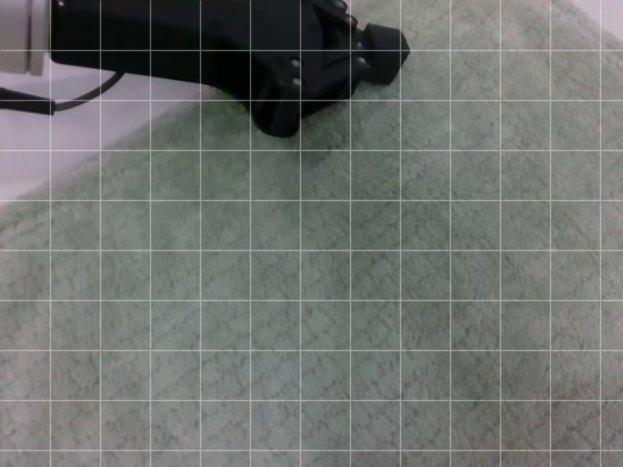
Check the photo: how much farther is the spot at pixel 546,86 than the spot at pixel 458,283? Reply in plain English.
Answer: The depth of the spot at pixel 546,86 minus the depth of the spot at pixel 458,283 comes out to 0.035 metres.
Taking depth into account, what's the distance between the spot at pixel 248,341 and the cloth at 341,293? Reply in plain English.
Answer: The estimated distance from the cloth at 341,293 to the spot at pixel 248,341 is 0.040 metres.
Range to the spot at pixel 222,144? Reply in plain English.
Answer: The distance between the camera and the spot at pixel 222,144 comes out to 0.263 metres.
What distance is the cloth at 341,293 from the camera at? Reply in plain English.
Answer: The depth at the cloth at 341,293 is 0.231 metres.
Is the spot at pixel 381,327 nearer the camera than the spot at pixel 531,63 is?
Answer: yes
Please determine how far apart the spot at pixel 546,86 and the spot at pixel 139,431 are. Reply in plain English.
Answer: A straight line from the spot at pixel 546,86 to the spot at pixel 139,431 would be 0.222 metres long.
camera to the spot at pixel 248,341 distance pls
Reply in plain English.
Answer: From where the picture was taken, the spot at pixel 248,341 is about 0.226 metres away.
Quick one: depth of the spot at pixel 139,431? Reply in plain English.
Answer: The distance between the lens and the spot at pixel 139,431 is 0.214 metres.
